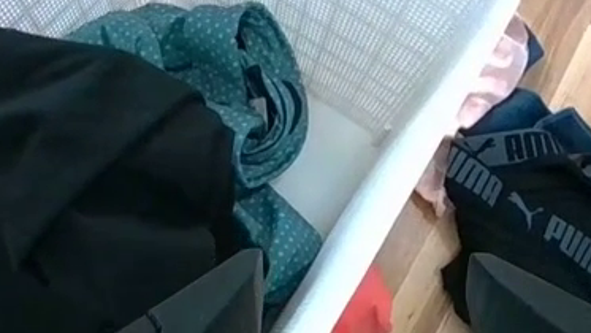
<question>What depth would a depth sensor at the camera report for the spot at (x=154, y=208) in inches?</question>
<answer>The distance between the camera and the spot at (x=154, y=208) comes out to 10.3 inches.</answer>
<question>Hey, which is nearer the camera, the spot at (x=181, y=32) or the spot at (x=21, y=61)?</question>
<answer>From the camera's viewpoint, the closer of the spot at (x=181, y=32) and the spot at (x=21, y=61) is the spot at (x=21, y=61).</answer>
<question>If I drew a straight line from the spot at (x=27, y=49) to the spot at (x=21, y=61), how long would it be in inches?</question>
<answer>The distance separating the spot at (x=27, y=49) and the spot at (x=21, y=61) is roughly 0.3 inches.</answer>
<question>Would you say the spot at (x=506, y=127) is behind the spot at (x=324, y=24), depth-wise, from the camera's view? Yes or no?</question>
<answer>Yes.</answer>
